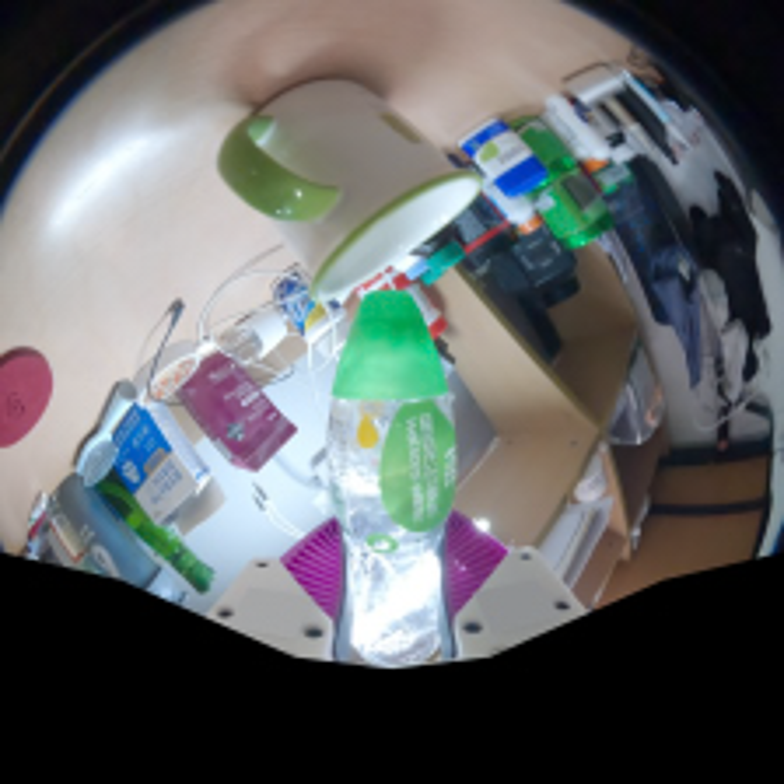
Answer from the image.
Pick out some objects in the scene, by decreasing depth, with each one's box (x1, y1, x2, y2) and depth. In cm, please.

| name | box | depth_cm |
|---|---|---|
| white cable | [266, 500, 304, 539] | 55.9 |
| maroon box | [178, 354, 298, 472] | 37.0 |
| blue white package | [273, 273, 315, 336] | 32.1 |
| blue white package | [112, 406, 210, 525] | 27.2 |
| green plastic bottle | [532, 168, 612, 248] | 25.9 |
| blue white container | [458, 119, 550, 200] | 22.6 |

